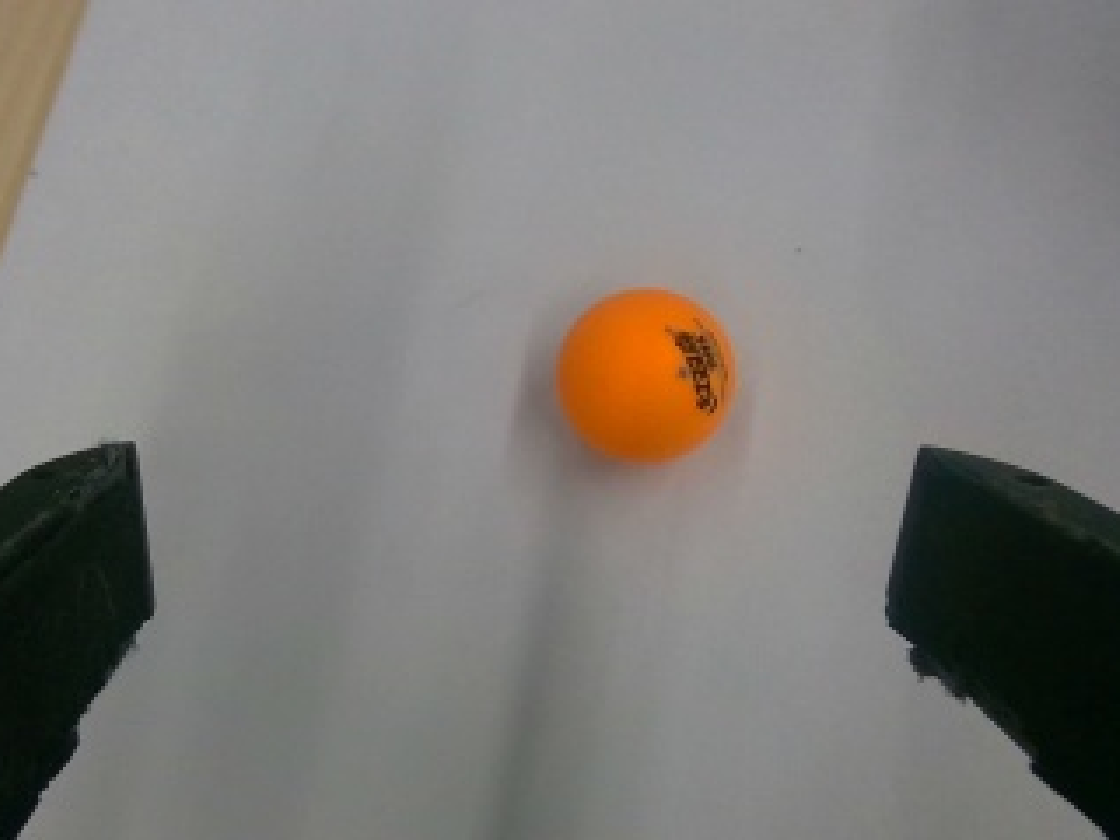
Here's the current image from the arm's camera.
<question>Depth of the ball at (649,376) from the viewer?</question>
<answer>15.9 cm</answer>
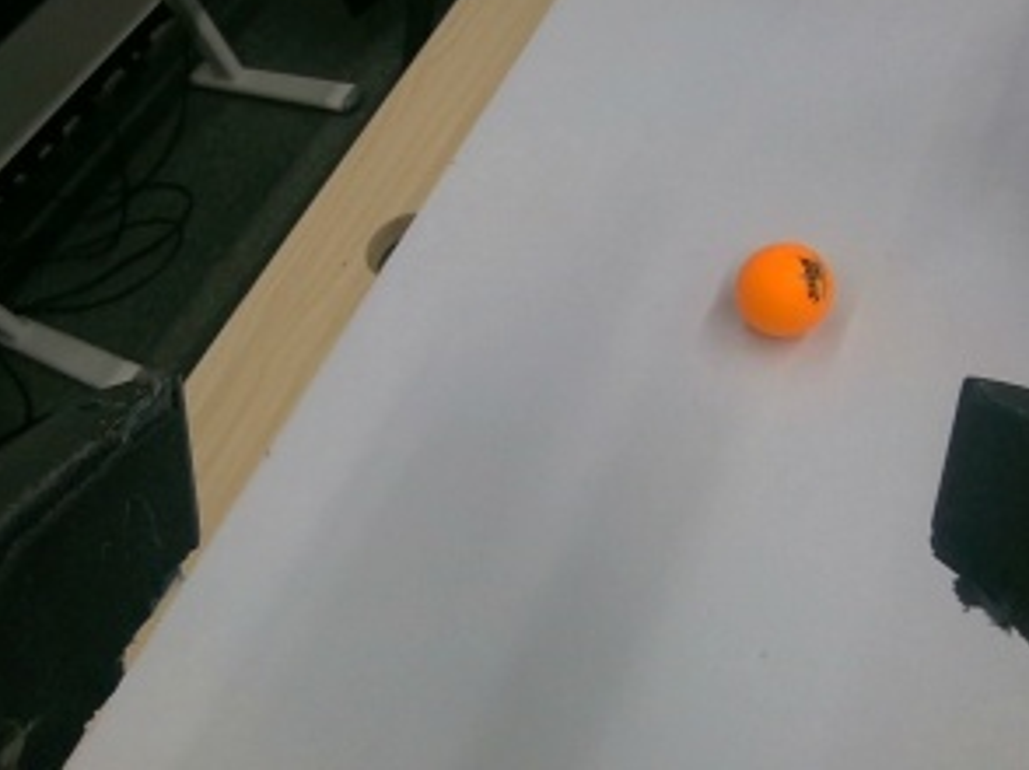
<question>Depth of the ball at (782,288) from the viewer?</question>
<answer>31.2 cm</answer>
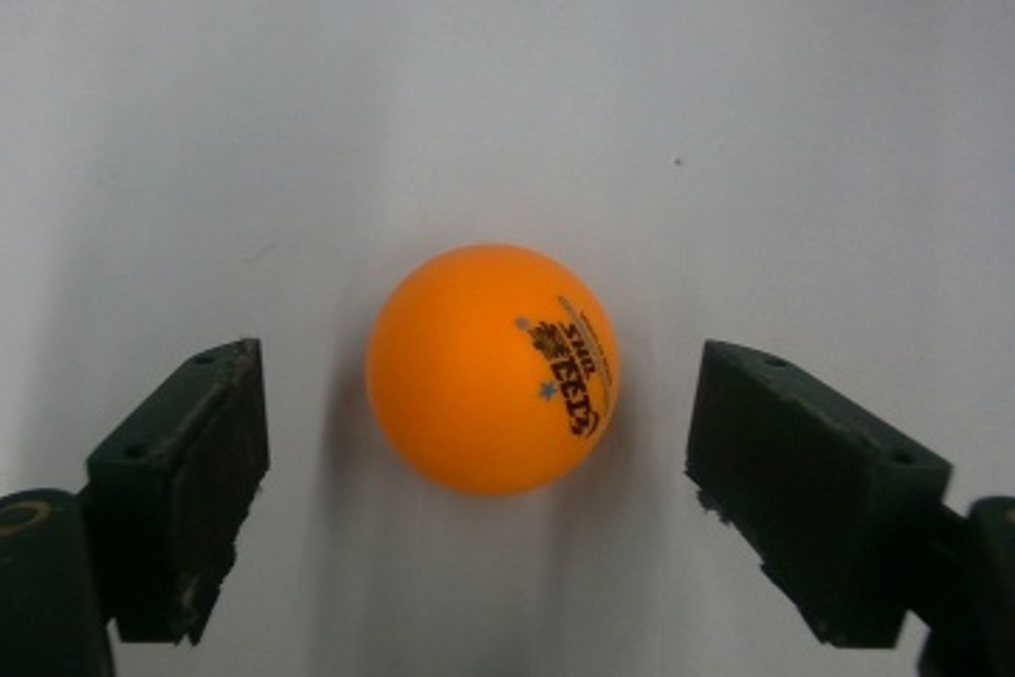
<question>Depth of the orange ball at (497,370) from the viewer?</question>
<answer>8.2 cm</answer>
